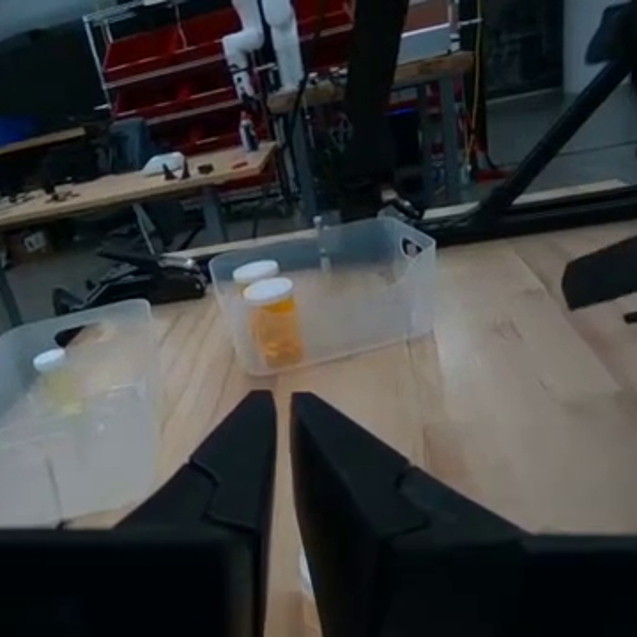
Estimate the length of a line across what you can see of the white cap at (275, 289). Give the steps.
True size ≈ 4.2 cm
Edge pixels: (245, 297), (292, 285)
Apparent size = sqrt((292 - 245)^2 + (297 - 285)^2) = 49 px
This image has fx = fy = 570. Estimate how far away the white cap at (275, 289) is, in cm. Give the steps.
Distance from the camera = focal length * true size / apparent size = 570 * 4.2 / 49 = 48.9 cm
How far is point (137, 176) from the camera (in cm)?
268.1
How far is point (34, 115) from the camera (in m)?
4.65
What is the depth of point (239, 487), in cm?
6.8
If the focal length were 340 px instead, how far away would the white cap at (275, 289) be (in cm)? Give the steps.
Distance from the camera = focal length * true size / apparent size = 340 * 4.2 / 49 = 29.1 cm
